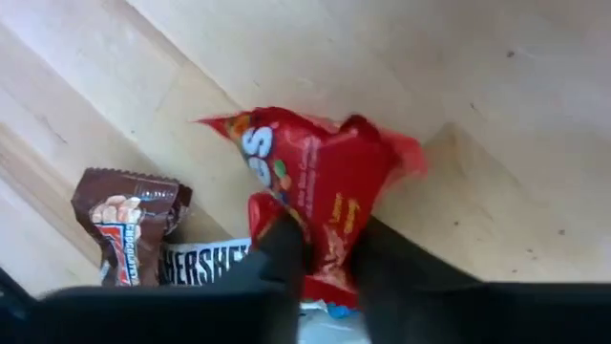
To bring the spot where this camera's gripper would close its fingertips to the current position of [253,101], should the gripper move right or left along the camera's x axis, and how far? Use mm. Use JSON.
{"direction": "left", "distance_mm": 28}

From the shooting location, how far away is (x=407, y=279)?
0.200 ft

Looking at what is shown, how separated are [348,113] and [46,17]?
127 mm

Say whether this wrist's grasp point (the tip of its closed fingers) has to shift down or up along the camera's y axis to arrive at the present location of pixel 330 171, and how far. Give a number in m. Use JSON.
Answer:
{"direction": "up", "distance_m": 0.018}

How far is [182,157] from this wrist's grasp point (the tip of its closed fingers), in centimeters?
6.5

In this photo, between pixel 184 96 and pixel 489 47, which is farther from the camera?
pixel 184 96

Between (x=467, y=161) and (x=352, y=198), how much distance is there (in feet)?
0.14

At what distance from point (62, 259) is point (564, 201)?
0.22 m

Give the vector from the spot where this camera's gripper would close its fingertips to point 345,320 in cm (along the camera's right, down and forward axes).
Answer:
(0.4, 3.6, 0.3)

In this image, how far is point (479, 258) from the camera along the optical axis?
0.10m

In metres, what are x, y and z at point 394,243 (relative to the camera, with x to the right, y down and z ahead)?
(0.022, 0.018, 0.077)

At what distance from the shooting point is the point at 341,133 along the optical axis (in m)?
0.08

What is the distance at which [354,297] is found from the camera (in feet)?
0.30

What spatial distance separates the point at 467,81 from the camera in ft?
0.29

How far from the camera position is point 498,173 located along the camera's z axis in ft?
0.30

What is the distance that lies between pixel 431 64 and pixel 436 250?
0.197 ft

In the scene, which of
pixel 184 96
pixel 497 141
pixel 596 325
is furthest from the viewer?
pixel 184 96

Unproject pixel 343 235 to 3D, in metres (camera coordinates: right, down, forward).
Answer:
(0.010, 0.017, 0.081)

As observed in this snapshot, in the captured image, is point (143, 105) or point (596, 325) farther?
point (143, 105)

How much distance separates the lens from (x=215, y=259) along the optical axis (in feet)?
0.41

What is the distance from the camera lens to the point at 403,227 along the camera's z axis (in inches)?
4.14

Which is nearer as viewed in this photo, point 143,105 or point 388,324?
point 388,324

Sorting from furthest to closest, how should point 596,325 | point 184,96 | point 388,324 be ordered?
1. point 184,96
2. point 388,324
3. point 596,325

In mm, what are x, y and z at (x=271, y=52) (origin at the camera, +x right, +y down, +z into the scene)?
(-10, -38, 101)

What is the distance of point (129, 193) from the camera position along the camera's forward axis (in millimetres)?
115

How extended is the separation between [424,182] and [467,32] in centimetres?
4.4

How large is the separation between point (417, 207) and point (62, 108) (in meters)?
0.15
